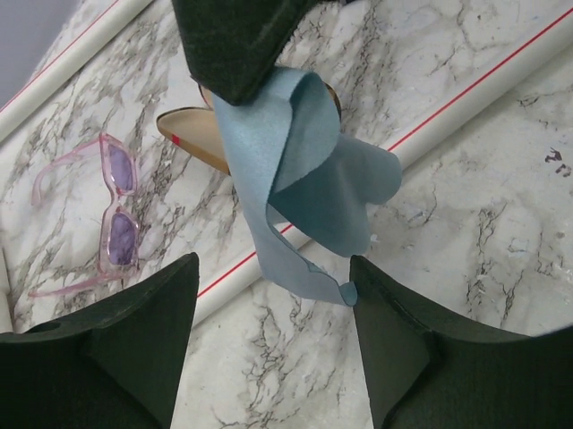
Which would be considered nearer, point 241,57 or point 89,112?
point 241,57

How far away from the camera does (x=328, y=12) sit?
335mm

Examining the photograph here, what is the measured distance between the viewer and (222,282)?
0.27 meters

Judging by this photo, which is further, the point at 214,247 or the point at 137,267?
the point at 137,267

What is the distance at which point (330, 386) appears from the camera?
9.85 inches

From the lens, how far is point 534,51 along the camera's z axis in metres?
0.23

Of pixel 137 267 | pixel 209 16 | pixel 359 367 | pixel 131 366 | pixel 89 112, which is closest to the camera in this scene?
pixel 209 16

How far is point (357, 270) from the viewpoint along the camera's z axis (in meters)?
0.13

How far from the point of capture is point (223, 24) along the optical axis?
0.204ft

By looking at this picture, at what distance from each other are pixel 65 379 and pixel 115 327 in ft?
0.06

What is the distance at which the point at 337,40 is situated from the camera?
323mm

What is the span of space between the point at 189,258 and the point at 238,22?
0.321 feet

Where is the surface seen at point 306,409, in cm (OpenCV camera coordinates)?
(1.2, 13.8, 25.2)

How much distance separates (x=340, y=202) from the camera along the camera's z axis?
0.12m

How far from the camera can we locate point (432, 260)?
0.25 m

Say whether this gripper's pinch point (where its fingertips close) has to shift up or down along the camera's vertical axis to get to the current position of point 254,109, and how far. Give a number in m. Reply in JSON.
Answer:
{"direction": "up", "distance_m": 0.042}

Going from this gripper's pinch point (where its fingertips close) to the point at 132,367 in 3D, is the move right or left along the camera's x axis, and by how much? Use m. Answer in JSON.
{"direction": "left", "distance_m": 0.032}

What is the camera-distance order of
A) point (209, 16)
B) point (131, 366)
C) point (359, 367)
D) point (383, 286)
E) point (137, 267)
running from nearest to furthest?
point (209, 16), point (131, 366), point (383, 286), point (359, 367), point (137, 267)

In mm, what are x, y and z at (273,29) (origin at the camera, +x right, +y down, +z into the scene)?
(-3, -34, 62)

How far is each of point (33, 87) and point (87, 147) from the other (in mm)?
127

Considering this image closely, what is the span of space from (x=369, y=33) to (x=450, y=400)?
1.063 feet

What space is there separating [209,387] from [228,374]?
0.068ft

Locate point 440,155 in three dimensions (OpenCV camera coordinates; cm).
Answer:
(11.3, -4.7, 26.3)

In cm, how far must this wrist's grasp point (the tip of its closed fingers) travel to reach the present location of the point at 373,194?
5.2

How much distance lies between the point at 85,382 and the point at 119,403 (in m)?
0.02

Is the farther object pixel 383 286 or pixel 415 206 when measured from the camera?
pixel 415 206

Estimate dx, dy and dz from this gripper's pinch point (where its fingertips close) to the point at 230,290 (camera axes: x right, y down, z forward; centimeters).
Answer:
(-3.9, 3.7, 12.4)
